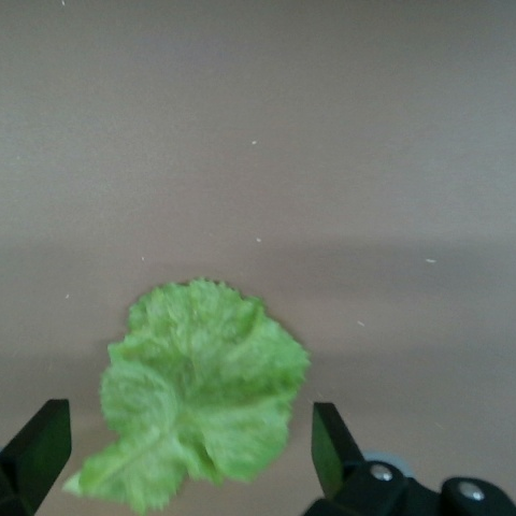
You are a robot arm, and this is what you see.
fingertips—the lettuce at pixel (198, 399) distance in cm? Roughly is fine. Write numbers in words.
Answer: nine centimetres
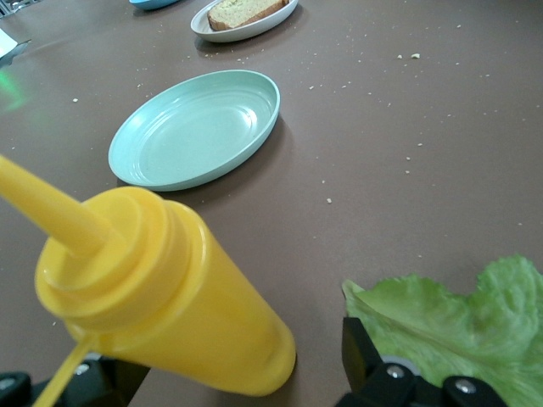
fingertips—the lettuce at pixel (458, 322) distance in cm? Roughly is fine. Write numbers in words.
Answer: eleven centimetres
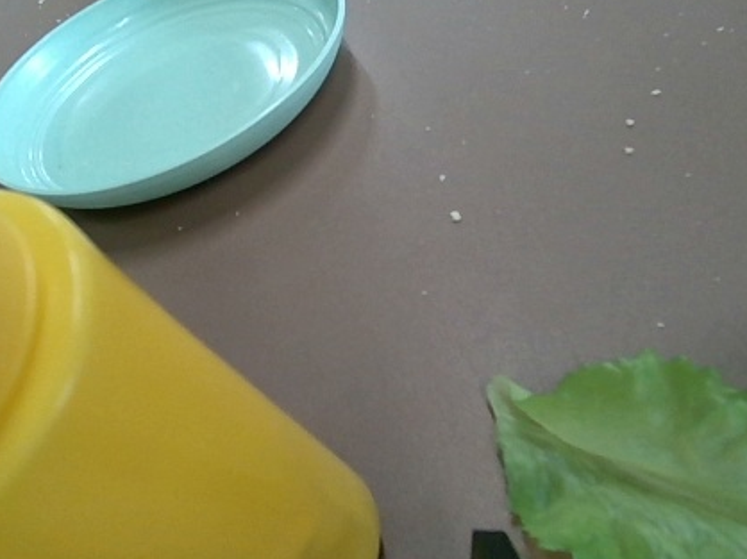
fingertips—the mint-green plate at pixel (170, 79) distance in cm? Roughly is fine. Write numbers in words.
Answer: twenty-nine centimetres
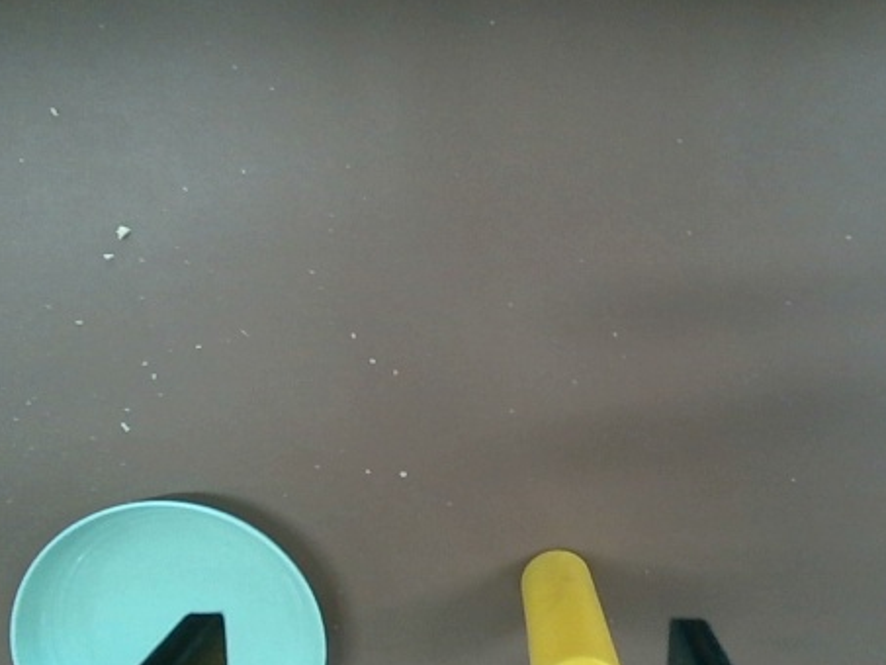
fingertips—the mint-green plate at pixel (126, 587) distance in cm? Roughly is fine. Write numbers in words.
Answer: forty-two centimetres
